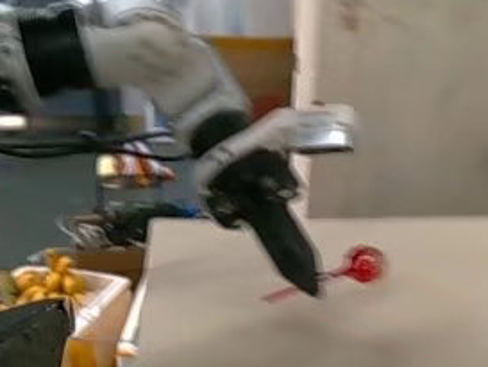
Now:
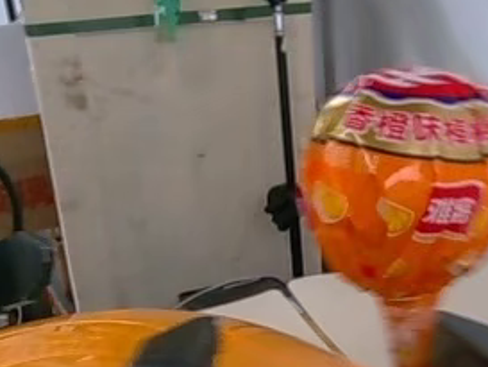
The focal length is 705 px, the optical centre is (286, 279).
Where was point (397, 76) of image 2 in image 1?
moved
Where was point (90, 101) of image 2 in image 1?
[361, 24]
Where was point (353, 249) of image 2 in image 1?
moved
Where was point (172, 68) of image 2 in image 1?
[444, 4]
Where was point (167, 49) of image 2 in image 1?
out of view
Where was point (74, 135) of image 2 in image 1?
[339, 54]
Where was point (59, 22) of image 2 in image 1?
out of view
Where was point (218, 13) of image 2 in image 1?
out of view
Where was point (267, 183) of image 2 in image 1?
out of view
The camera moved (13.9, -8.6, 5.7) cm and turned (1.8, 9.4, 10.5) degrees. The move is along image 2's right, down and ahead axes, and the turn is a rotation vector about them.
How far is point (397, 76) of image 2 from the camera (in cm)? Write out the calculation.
Match in image 1: it moved, so can't triangulate
Depth by eye: about 10.8 cm
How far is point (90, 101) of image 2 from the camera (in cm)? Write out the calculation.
Match in image 1: (361, 24)
Lens distortion: small
With the camera's turn undone = (361, 24) rotated by (-1.8, -9.4, -10.5) degrees = (200, 50)
Parallax in x = 200 - 90 = 110 px
Pixels from centre = 200 - 286 = -86 px
Depth = (focal length * move right - pixels from centre * move ahead) / parallax = (705 * 13.9 - (-86) * 5.7) / 110 = (9799.5 - (-490.2)) / 110 = 10289.7 / 110 = 93.5 cm
